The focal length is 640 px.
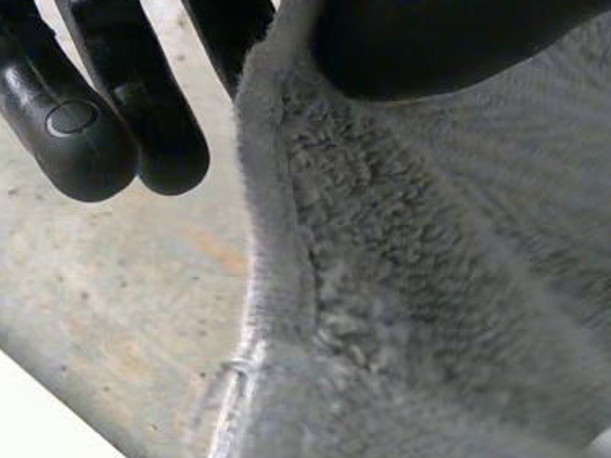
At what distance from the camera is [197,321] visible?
611mm

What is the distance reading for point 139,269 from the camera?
0.629 meters

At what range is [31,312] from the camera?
657mm

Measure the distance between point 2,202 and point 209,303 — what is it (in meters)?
0.263

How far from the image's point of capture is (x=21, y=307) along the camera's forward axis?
26.01 inches

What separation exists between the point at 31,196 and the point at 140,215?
0.431 ft

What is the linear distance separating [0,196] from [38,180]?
0.163 ft

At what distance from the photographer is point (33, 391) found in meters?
0.633

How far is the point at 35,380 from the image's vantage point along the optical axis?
2.105ft

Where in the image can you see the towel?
(481, 347)

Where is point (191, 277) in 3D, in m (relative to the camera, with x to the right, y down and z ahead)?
(-0.111, 0.047, 0.616)

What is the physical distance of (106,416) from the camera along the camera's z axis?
629 millimetres

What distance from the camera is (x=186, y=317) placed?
0.615 meters

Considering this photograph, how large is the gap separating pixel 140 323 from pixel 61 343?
9.4 cm

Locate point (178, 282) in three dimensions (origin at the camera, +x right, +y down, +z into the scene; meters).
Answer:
(-0.124, 0.052, 0.619)
